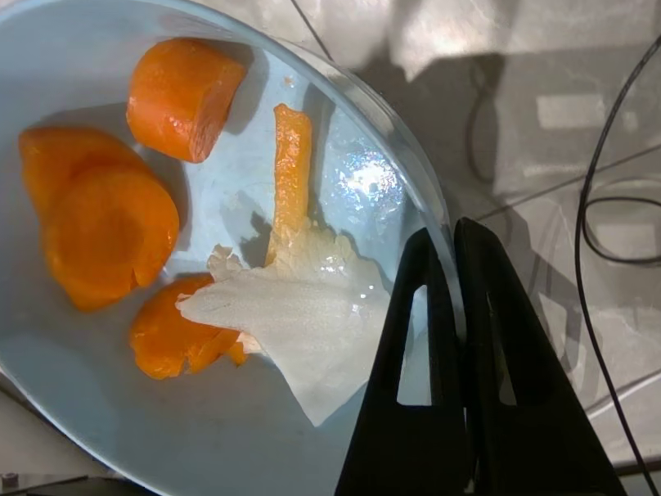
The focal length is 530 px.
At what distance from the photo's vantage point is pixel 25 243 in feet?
0.471

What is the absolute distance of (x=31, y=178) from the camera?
13.4cm

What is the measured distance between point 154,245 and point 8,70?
0.049 meters

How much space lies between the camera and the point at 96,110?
0.449 feet

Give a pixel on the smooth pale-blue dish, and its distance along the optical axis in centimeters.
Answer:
[6,306], 14.5 centimeters

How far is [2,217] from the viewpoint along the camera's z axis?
138 millimetres

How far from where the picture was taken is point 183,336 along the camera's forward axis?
0.148 metres

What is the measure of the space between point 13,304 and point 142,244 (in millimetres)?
36

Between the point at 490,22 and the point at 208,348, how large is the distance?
1.534 ft

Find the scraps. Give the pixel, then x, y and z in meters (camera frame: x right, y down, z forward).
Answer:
[105,217], at (-0.054, -0.007, 0.138)

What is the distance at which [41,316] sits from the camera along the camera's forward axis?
0.149 meters

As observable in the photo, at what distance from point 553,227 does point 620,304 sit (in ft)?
0.495

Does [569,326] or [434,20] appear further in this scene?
[569,326]

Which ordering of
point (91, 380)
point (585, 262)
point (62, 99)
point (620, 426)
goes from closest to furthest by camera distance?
point (62, 99) → point (91, 380) → point (585, 262) → point (620, 426)

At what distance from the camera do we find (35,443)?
1.148 metres

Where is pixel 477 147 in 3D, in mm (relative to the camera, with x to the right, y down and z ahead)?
(164, -112, 575)

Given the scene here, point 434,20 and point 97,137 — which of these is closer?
point 97,137

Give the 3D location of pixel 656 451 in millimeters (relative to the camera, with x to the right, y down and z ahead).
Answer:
(521, 327, 771)

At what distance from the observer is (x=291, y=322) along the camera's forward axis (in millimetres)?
141
